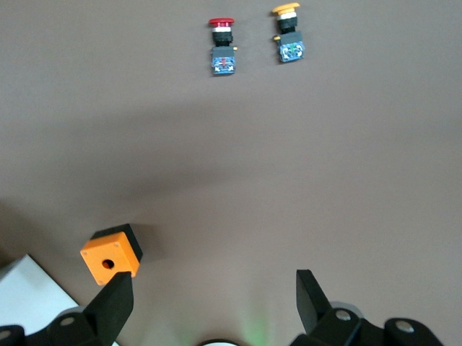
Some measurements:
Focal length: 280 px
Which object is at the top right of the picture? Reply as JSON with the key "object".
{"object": "push-button switch with a yellow-orange cap"}
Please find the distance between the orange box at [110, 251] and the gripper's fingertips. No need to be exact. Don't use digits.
thirty-eight centimetres
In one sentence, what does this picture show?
A robot gripper's black fingers reach over a plain grey surface holding two push-button switches, an orange and black box with a hole in it, and part of a white object at the left edge.
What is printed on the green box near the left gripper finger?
The box is orange, with no visible print.
